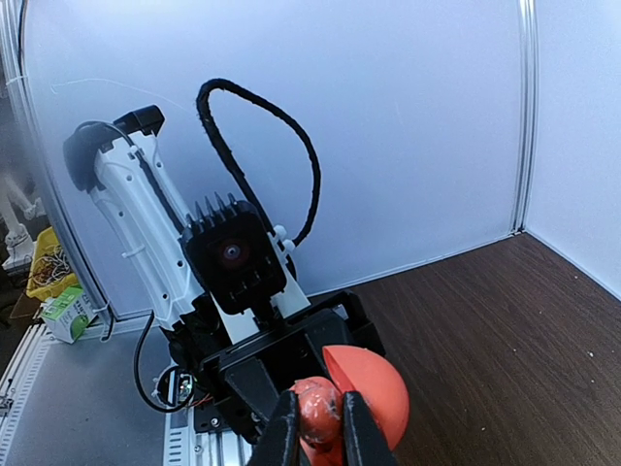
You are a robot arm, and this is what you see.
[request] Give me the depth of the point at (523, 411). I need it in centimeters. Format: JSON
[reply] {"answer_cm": 33.5}
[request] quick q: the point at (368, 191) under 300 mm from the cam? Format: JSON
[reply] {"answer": false}
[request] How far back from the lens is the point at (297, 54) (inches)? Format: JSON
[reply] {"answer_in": 19.4}
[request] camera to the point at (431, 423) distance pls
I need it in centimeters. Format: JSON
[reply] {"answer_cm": 35.9}
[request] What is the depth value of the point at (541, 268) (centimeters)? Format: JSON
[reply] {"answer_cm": 58.1}
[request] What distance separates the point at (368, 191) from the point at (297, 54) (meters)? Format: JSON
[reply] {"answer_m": 0.290}
